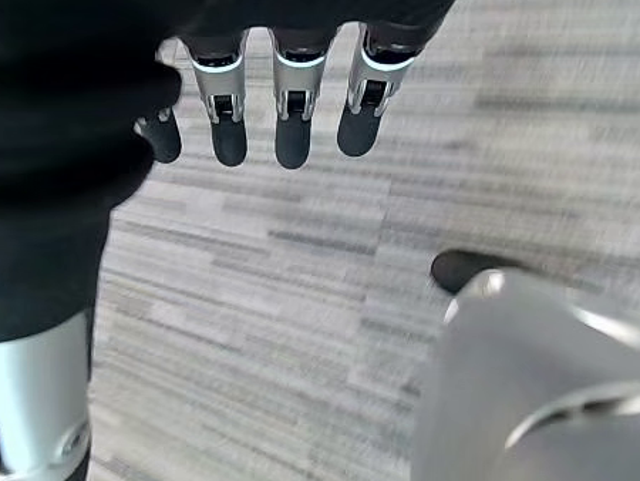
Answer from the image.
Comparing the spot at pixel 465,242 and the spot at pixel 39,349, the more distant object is the spot at pixel 465,242.
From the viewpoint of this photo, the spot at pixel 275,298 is 67.0 cm away.
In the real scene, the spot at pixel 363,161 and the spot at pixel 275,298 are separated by 23.6 cm, point to point.
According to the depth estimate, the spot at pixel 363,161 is 65.9 cm from the camera.
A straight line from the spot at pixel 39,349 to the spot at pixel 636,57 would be 69.8 cm long.
